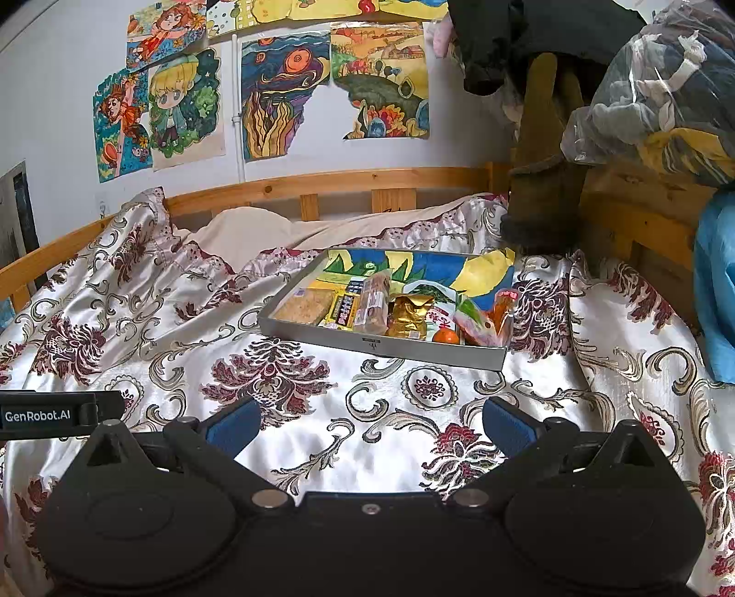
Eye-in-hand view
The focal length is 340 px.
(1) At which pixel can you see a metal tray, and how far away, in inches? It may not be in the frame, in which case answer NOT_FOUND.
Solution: (391, 352), 17.1 in
